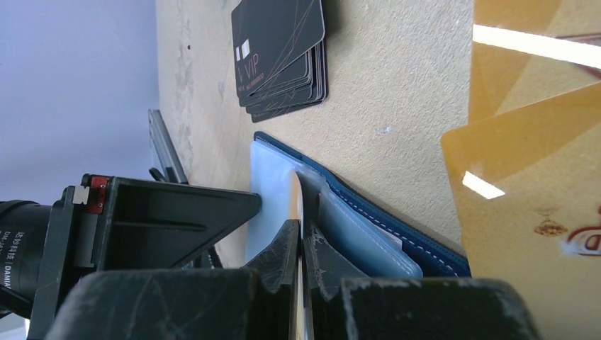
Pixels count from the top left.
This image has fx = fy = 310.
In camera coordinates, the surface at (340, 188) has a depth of 13.6 cm.
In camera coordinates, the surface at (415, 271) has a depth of 10.3 cm.
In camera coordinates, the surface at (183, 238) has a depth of 18.0 cm.
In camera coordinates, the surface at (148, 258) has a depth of 17.4 cm.
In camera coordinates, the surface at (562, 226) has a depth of 6.2 cm.
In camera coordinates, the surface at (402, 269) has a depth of 10.7 cm.
